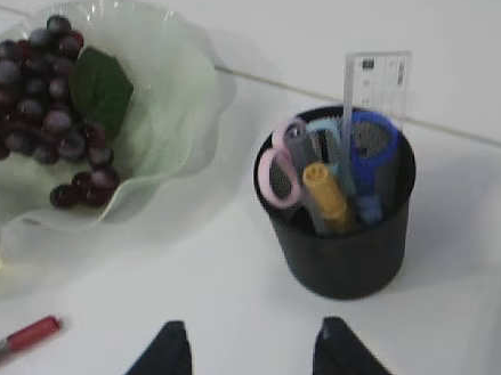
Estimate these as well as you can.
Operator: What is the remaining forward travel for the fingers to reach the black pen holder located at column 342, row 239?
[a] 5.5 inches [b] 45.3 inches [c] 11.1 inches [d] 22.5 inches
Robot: a
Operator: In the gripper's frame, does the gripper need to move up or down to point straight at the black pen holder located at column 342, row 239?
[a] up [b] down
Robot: b
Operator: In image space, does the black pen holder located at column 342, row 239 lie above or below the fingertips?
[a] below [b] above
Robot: b
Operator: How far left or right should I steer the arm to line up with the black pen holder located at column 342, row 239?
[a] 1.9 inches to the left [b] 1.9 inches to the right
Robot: b
